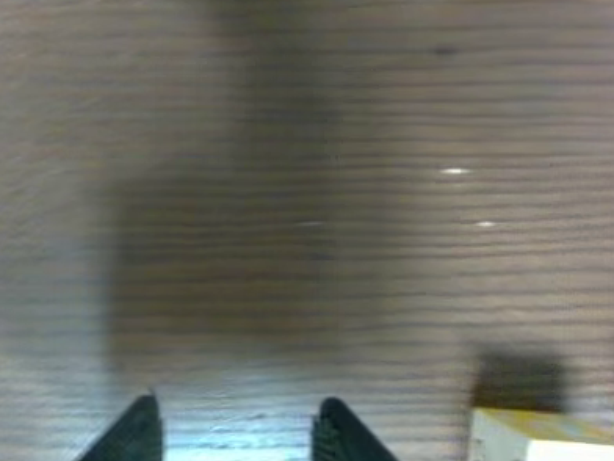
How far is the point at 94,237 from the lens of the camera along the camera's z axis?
13.4 cm

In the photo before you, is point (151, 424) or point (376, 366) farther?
point (376, 366)

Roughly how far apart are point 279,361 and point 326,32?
0.096 meters

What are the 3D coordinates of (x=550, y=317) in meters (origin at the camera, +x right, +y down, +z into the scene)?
(0.071, 0.026, 0.159)

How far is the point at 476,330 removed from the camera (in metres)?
0.154

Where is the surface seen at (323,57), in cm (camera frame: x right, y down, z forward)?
(0.4, -5.0, 15.1)

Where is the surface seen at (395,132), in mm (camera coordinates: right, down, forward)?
(25, -28, 154)

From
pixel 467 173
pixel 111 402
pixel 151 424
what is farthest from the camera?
pixel 467 173

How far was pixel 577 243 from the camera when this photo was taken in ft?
0.534

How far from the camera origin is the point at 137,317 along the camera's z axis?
5.31 inches

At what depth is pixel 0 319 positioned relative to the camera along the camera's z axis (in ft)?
0.419

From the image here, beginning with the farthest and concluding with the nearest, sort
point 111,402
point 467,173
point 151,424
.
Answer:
1. point 467,173
2. point 111,402
3. point 151,424

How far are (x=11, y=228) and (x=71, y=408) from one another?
5.2 centimetres

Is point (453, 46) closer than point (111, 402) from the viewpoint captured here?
No

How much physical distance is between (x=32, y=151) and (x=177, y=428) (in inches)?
3.42

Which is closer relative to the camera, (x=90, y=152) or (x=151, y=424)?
(x=151, y=424)

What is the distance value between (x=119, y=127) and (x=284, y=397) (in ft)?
0.291

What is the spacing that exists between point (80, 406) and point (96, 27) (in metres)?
0.106

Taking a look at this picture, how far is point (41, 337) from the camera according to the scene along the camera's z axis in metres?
0.129

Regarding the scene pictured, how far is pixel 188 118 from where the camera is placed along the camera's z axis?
0.142 m

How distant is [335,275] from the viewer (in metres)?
0.147

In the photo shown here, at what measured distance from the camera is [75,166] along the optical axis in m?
0.135

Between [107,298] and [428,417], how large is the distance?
0.097 metres
